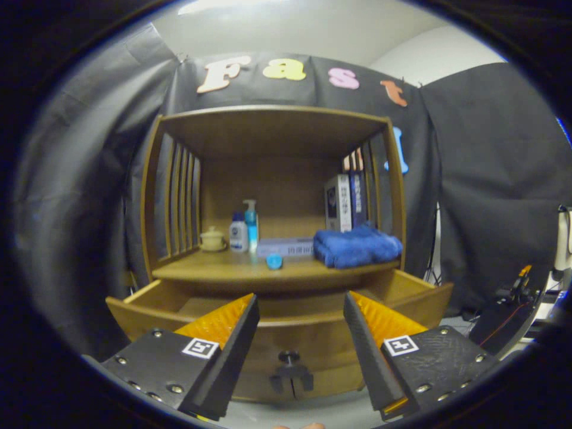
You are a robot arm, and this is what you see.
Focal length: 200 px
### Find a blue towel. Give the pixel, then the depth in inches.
(x=356, y=245), 13.6 inches

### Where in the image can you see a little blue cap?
(x=274, y=260)

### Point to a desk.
(x=251, y=271)

